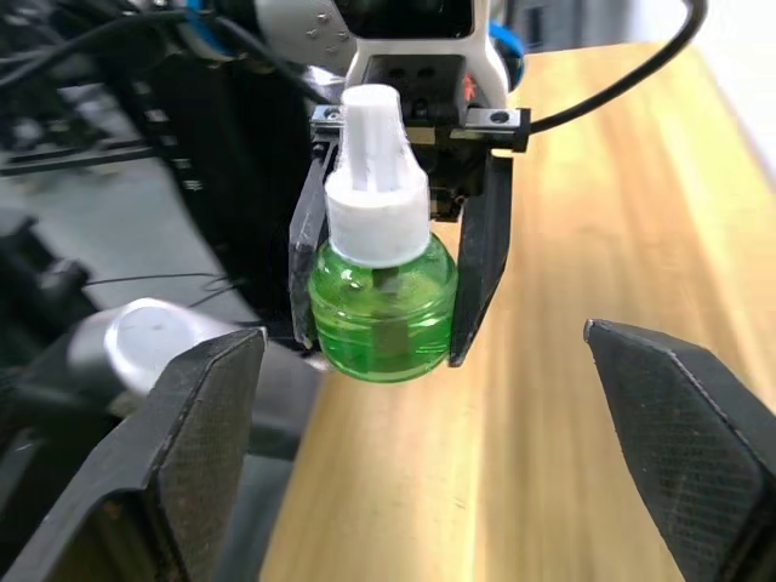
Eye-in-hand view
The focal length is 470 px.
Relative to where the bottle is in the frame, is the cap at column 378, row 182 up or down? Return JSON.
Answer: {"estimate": "up"}
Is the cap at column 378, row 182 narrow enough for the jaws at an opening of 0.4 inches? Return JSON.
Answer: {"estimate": false}
